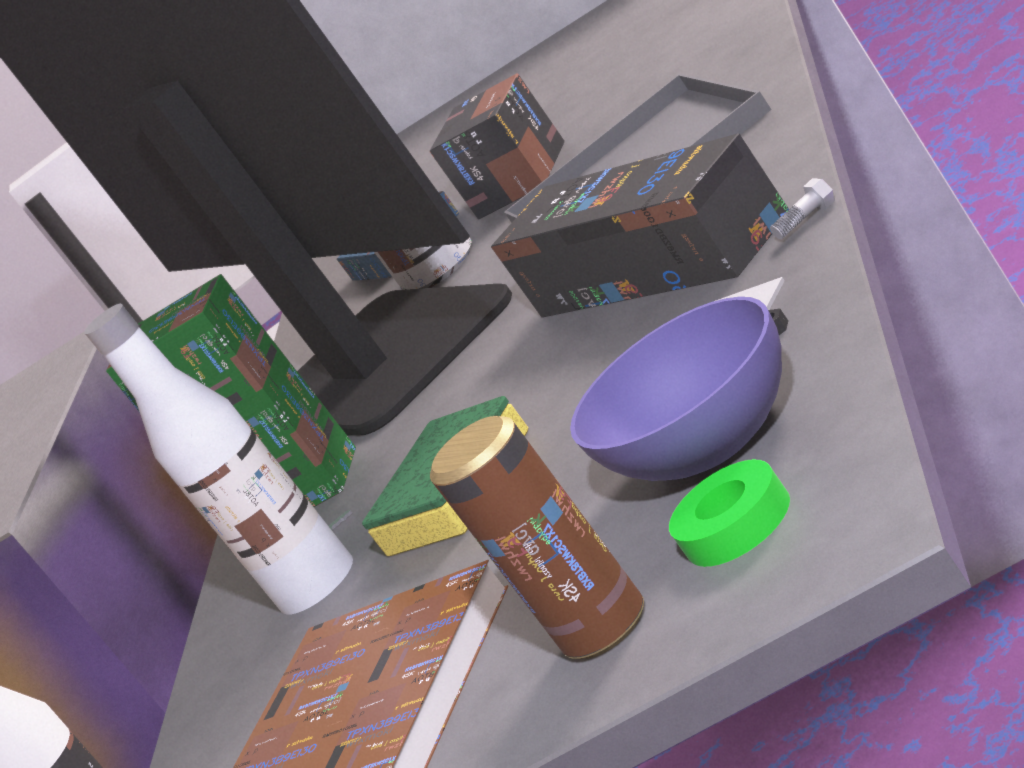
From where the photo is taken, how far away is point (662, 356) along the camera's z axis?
140.4cm

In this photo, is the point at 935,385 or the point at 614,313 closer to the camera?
the point at 614,313

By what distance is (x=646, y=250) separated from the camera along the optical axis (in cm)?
157.6

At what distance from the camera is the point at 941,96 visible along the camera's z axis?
3.841m

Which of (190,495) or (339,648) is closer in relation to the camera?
(339,648)

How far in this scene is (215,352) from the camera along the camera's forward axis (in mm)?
1610

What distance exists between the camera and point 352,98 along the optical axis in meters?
1.537

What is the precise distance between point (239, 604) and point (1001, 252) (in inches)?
74.42

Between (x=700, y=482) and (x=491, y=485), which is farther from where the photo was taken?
(x=700, y=482)

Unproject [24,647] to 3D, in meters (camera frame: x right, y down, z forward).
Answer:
(-0.626, 0.338, 2.965)

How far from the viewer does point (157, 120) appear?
171.8 cm

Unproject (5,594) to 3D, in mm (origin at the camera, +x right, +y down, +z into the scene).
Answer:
(-643, 267, 2932)

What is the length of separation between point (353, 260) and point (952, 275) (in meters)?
0.732

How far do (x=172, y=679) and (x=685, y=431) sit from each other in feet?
6.244

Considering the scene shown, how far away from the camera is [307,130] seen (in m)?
1.619

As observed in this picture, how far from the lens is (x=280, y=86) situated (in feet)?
5.247

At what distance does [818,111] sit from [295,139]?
0.387 meters
